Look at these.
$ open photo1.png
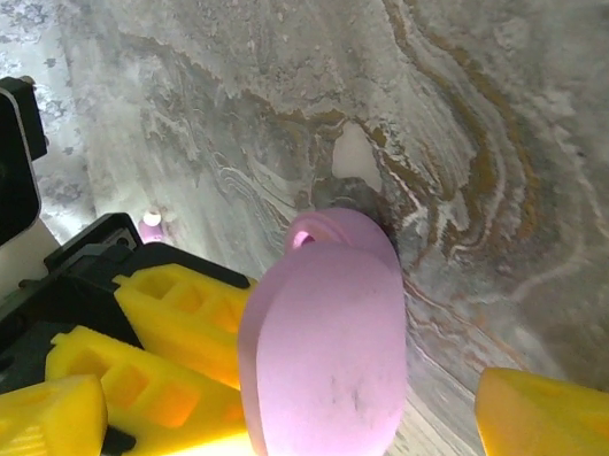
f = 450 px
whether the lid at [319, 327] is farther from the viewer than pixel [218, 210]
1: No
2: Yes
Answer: 1: No
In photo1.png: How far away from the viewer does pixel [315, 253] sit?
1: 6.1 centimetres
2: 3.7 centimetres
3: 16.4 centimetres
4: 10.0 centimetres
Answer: 4: 10.0 centimetres
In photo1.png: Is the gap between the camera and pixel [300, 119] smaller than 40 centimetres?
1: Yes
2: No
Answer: 1: Yes
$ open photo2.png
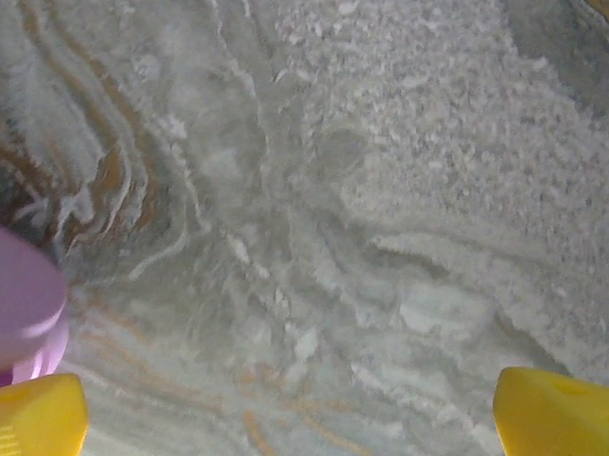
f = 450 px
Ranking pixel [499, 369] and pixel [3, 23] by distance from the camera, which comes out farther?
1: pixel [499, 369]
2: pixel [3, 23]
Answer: 1: pixel [499, 369]
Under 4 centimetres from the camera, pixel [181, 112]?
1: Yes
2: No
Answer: 2: No
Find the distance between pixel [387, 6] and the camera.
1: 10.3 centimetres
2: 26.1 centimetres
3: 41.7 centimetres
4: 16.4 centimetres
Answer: 1: 10.3 centimetres
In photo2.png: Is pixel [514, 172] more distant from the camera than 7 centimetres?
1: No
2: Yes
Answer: 2: Yes
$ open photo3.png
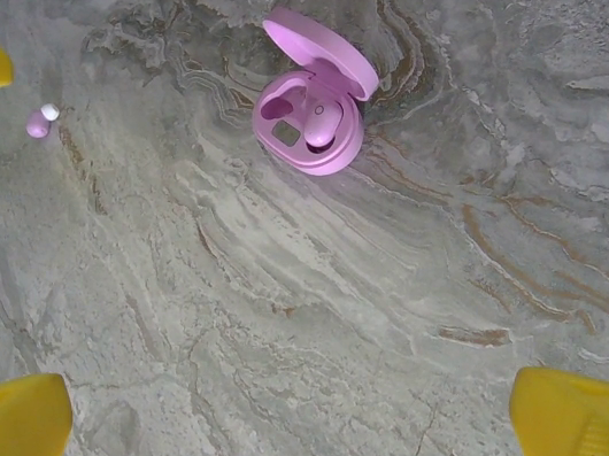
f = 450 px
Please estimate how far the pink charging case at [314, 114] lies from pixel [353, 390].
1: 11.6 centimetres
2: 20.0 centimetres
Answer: 1: 11.6 centimetres
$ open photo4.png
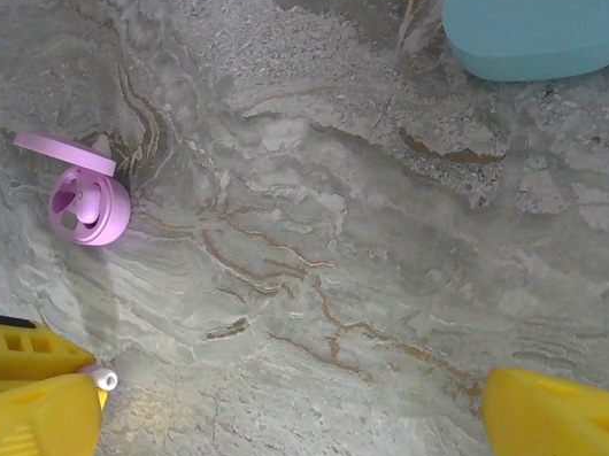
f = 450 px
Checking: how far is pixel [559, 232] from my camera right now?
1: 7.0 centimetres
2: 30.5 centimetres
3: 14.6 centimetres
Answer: 3: 14.6 centimetres
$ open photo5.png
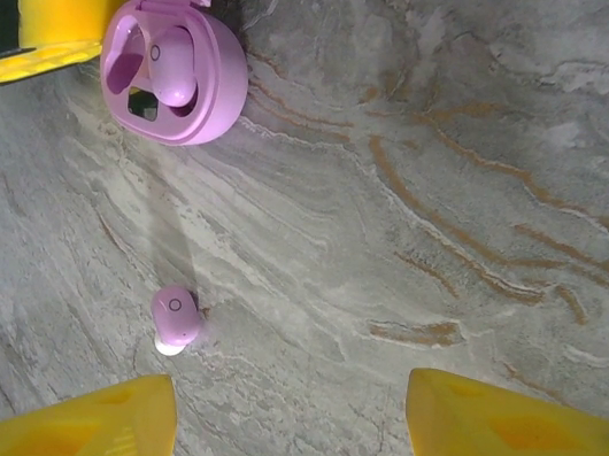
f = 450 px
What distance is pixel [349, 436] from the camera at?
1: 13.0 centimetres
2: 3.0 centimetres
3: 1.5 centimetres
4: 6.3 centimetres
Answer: 1: 13.0 centimetres
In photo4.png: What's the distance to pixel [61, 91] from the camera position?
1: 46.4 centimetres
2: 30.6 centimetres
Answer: 2: 30.6 centimetres
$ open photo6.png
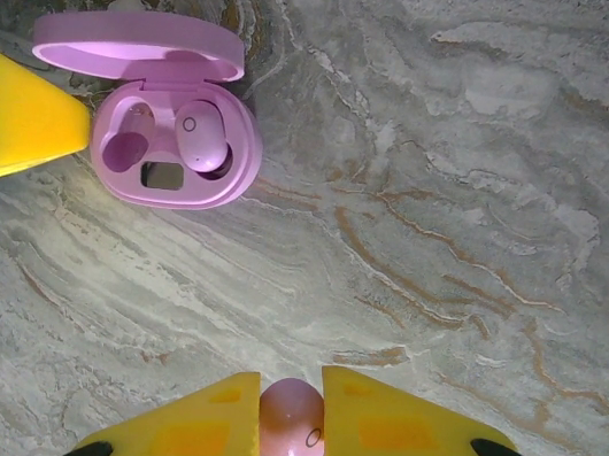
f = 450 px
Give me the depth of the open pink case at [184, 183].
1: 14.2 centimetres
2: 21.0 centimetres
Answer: 1: 14.2 centimetres
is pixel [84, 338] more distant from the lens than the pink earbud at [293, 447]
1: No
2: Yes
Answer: 2: Yes
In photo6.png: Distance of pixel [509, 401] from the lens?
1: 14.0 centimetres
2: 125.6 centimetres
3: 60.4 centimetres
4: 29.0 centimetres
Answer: 1: 14.0 centimetres
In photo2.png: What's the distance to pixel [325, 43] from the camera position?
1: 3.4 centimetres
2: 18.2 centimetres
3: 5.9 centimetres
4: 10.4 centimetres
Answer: 4: 10.4 centimetres
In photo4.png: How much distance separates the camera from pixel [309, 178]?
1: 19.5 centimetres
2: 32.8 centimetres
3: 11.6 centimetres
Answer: 1: 19.5 centimetres
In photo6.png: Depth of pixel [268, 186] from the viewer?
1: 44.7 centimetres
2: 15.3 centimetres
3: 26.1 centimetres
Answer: 2: 15.3 centimetres
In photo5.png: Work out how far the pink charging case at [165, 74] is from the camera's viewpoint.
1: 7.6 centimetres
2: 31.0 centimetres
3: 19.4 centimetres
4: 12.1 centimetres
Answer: 4: 12.1 centimetres
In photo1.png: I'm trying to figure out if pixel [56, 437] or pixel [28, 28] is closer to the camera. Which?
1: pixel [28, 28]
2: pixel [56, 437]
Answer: 2: pixel [56, 437]
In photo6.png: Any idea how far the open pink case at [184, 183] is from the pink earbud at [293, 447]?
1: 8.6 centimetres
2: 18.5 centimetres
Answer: 1: 8.6 centimetres
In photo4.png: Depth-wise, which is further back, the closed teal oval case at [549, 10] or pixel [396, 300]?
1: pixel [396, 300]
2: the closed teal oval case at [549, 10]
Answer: 1: pixel [396, 300]
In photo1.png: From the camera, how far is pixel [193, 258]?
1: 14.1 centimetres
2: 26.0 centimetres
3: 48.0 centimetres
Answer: 1: 14.1 centimetres
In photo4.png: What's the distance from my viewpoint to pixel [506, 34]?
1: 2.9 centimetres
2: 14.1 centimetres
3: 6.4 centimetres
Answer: 2: 14.1 centimetres
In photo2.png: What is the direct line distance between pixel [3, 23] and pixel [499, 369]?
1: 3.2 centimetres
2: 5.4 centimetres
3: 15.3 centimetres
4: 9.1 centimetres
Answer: 3: 15.3 centimetres
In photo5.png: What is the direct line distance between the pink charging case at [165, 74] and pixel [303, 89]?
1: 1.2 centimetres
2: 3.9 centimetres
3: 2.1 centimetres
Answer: 2: 3.9 centimetres
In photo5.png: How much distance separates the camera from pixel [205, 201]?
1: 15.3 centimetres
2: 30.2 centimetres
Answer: 1: 15.3 centimetres
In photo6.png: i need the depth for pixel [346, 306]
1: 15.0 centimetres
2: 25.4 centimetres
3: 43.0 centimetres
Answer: 1: 15.0 centimetres
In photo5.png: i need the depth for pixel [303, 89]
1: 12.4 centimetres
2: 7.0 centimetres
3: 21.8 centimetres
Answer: 1: 12.4 centimetres
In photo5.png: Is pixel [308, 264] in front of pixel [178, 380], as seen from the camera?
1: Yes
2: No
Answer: 1: Yes
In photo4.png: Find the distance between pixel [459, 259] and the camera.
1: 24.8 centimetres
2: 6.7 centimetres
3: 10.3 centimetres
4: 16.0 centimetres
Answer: 4: 16.0 centimetres
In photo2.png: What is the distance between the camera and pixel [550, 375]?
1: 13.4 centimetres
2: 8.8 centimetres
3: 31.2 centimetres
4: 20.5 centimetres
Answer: 2: 8.8 centimetres
